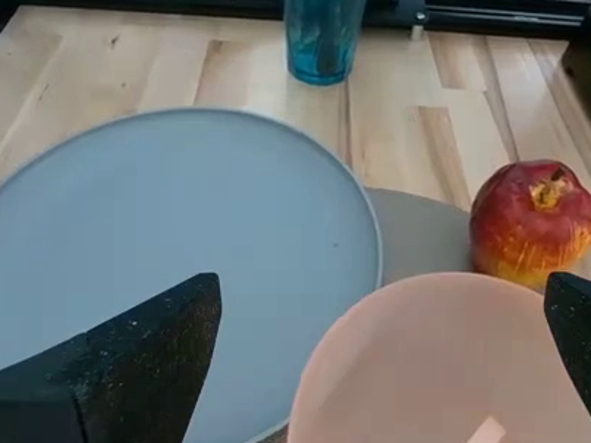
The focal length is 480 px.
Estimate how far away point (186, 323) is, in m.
0.087
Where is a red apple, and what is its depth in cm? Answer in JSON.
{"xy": [534, 225], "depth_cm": 26.9}
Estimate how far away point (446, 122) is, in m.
0.436
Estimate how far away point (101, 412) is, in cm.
6.2
